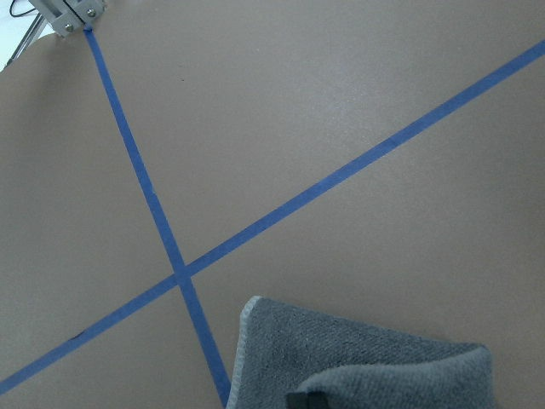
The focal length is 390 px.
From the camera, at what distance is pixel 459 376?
0.192 metres

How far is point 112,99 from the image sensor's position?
1.356 ft

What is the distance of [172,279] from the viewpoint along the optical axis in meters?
0.298

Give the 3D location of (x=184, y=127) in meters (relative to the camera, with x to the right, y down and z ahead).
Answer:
(-0.082, -0.070, 0.362)

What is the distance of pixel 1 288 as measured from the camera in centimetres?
35.2

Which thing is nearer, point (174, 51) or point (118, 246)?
point (118, 246)

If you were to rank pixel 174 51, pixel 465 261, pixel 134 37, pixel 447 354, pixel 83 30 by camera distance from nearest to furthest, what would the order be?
pixel 447 354 → pixel 465 261 → pixel 174 51 → pixel 134 37 → pixel 83 30

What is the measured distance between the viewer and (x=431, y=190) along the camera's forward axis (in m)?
0.263

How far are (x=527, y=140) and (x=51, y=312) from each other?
0.378 m

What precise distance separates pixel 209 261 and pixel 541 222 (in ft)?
0.718

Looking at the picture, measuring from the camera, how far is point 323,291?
0.257m

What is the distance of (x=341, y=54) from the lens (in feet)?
1.111

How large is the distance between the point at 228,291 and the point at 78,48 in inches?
14.86

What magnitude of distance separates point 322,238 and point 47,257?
24.8 centimetres

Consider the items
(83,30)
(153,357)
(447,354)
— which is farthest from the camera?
(83,30)

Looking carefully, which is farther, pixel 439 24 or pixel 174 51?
pixel 174 51

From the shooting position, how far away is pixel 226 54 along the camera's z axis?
0.385m

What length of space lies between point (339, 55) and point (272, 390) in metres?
0.267

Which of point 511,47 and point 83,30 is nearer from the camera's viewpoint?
point 511,47

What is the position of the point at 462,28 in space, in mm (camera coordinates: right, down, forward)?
(150, -138, 309)

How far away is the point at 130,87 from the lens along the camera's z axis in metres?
0.412

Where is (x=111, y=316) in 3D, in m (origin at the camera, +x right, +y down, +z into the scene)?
(-0.124, 0.087, 0.302)

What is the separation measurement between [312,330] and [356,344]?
2.7cm
